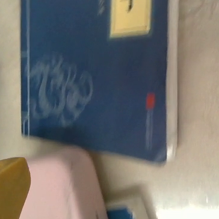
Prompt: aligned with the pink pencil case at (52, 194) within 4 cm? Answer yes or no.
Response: No

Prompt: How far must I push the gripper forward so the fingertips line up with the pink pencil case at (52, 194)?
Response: 1.4 in

